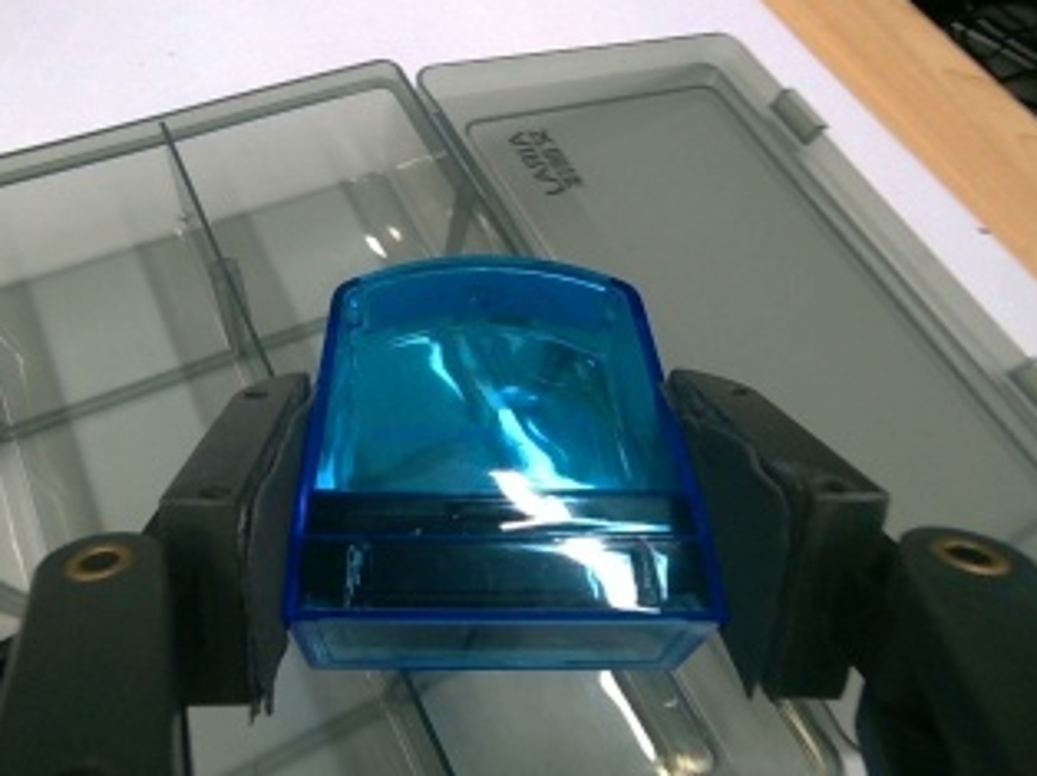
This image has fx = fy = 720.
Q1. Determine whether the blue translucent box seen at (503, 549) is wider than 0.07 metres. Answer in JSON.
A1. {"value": false}

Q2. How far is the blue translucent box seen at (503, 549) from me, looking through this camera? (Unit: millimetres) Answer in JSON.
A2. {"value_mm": 81}

